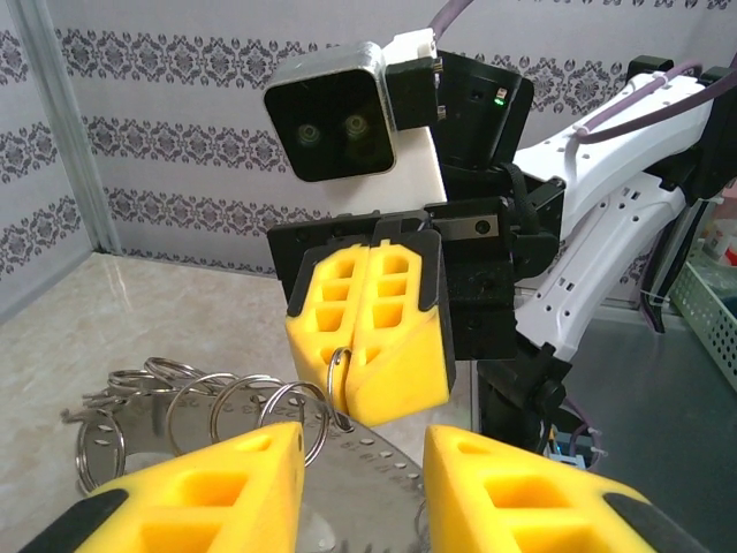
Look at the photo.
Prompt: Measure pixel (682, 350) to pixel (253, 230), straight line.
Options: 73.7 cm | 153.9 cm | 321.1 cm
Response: 73.7 cm

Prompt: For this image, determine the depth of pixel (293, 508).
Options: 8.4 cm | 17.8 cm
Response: 8.4 cm

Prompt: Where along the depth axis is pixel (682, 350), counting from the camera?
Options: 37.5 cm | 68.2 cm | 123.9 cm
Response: 68.2 cm

